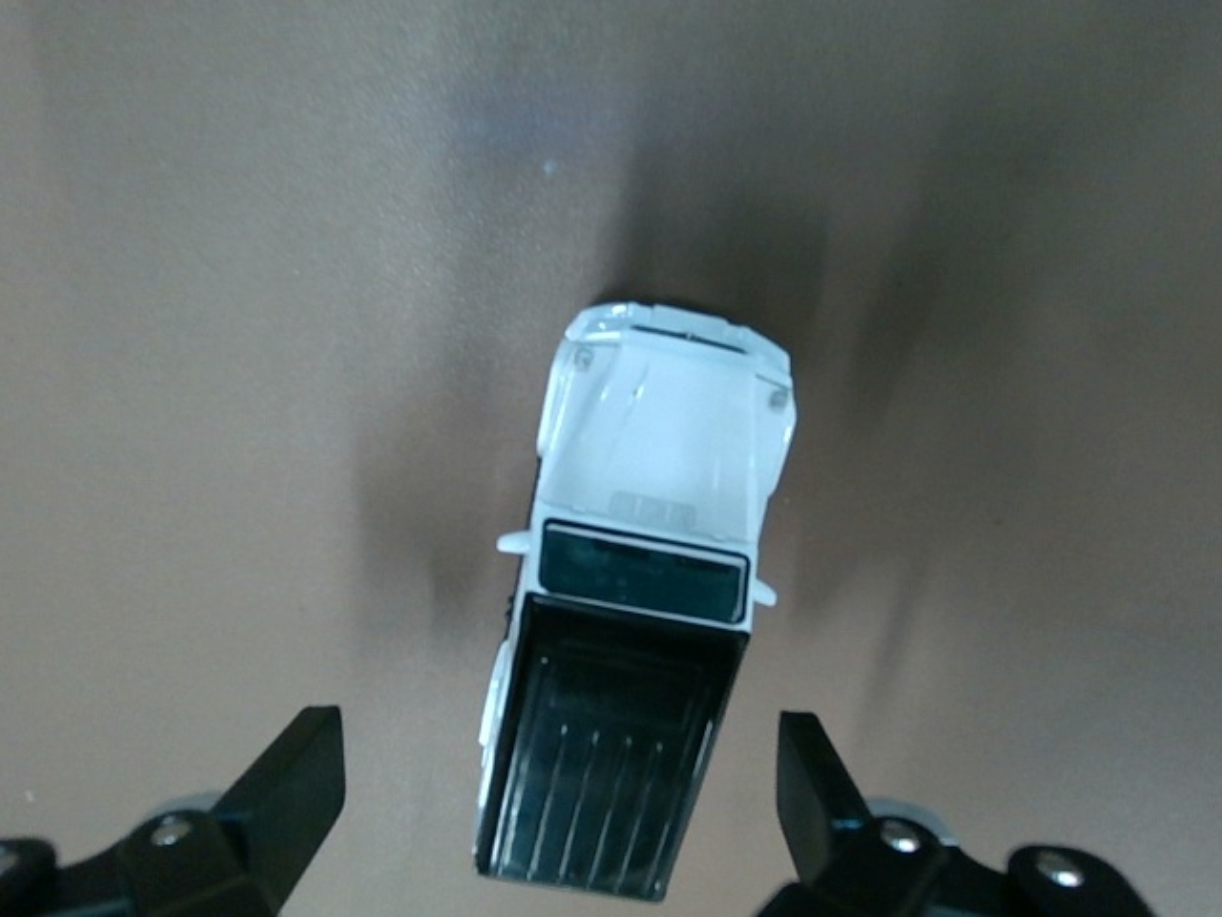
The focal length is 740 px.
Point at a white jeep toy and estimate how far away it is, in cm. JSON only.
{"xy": [669, 405], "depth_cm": 14.3}
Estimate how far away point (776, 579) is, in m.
0.190
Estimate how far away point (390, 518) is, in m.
0.185
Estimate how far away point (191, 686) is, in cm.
20.4
